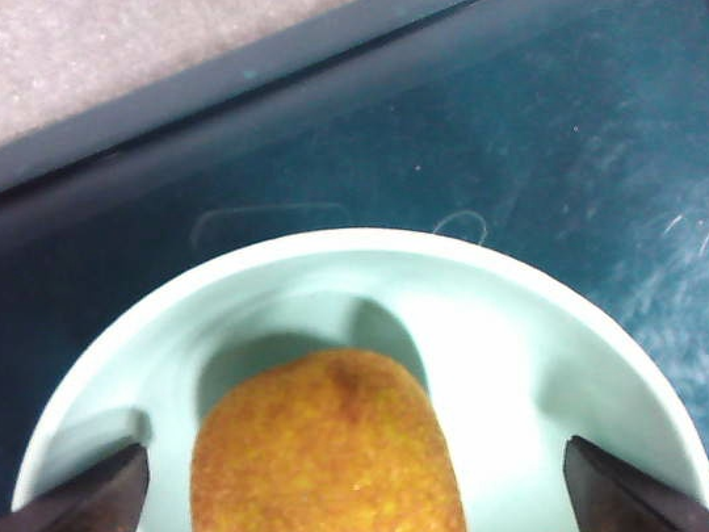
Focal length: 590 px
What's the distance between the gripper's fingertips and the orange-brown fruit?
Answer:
roughly 1.6 centimetres
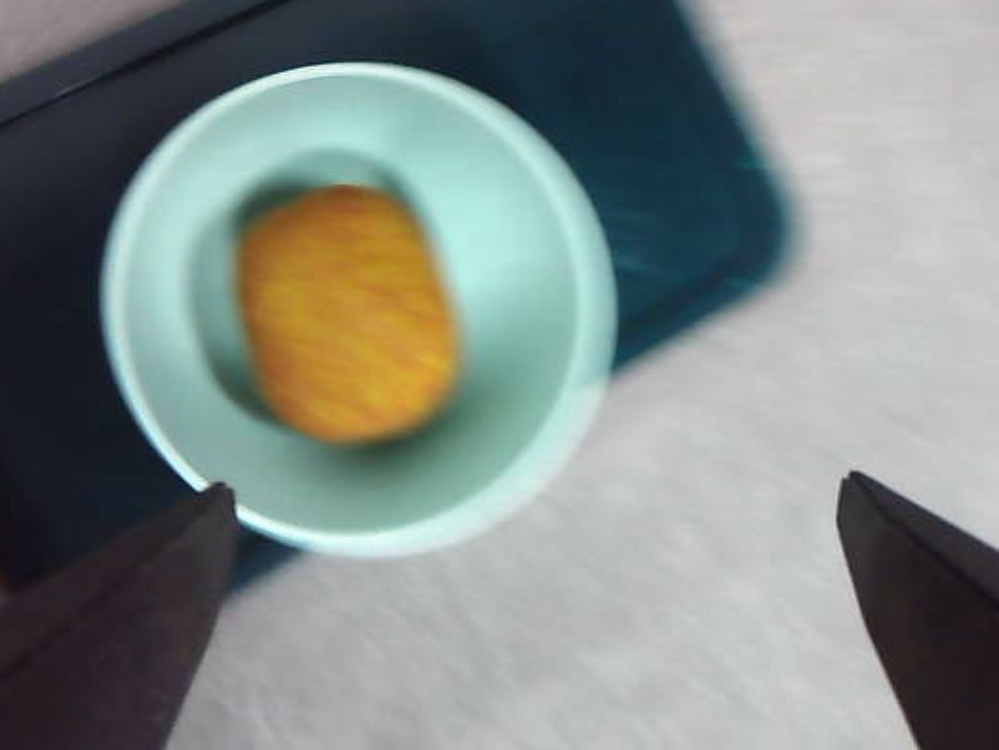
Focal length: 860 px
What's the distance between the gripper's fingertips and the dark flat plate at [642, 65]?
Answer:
roughly 19.9 centimetres
